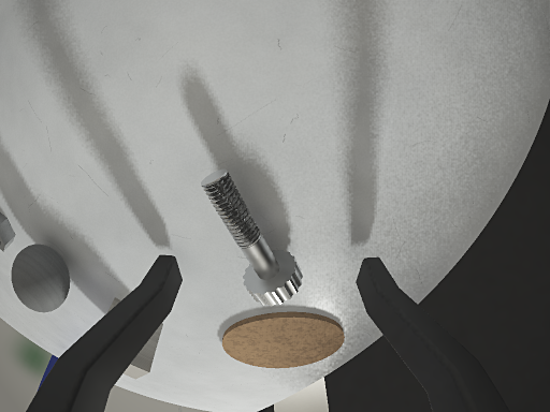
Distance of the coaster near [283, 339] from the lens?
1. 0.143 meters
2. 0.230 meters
1.
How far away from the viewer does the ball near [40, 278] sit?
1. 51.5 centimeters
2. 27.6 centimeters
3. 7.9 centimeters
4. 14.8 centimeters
3.
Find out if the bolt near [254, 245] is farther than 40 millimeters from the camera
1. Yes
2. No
1.
